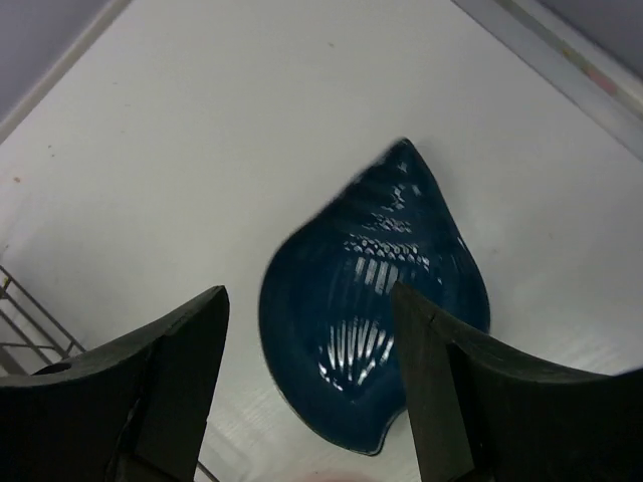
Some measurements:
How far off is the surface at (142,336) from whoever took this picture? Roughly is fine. approximately 10 cm
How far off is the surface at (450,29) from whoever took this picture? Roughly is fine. approximately 31 cm
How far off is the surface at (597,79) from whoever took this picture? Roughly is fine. approximately 28 cm
